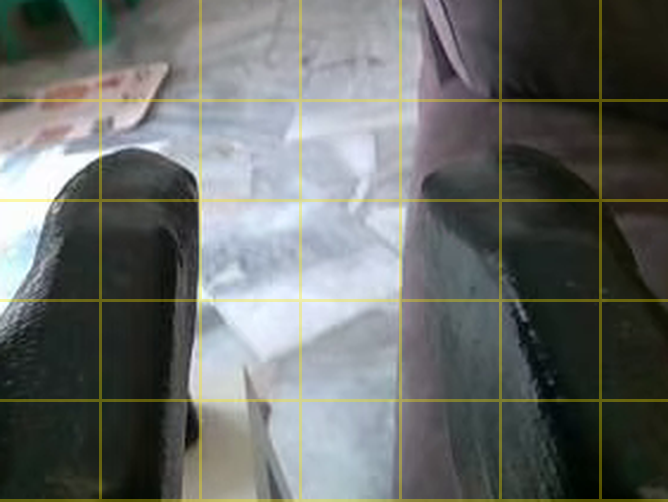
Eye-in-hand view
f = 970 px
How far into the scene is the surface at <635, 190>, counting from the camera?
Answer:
about 61.9 cm
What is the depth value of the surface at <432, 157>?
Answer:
about 72.9 cm
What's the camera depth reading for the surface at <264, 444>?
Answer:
about 86.0 cm
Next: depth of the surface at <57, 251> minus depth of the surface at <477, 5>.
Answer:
about -62.8 cm
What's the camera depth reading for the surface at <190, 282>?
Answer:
about 9.0 cm
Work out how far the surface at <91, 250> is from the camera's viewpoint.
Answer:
about 7.5 cm
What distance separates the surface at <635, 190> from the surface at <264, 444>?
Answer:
about 40.4 cm
